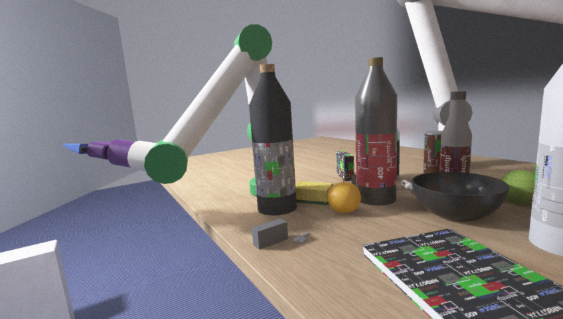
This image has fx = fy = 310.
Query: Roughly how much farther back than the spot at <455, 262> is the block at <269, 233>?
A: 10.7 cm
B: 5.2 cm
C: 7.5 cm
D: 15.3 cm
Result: A
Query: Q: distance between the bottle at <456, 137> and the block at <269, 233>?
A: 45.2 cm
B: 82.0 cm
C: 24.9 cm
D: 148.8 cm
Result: A
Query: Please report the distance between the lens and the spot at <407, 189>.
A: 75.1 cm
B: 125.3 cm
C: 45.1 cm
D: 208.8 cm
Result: A
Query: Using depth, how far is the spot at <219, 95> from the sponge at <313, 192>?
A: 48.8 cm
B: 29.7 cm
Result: B
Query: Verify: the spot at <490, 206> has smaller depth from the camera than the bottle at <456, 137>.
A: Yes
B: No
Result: A
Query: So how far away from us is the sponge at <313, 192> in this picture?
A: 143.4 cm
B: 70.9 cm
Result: B
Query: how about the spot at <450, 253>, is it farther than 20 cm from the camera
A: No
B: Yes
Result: B
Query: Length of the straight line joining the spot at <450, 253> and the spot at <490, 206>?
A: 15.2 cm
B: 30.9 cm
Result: A
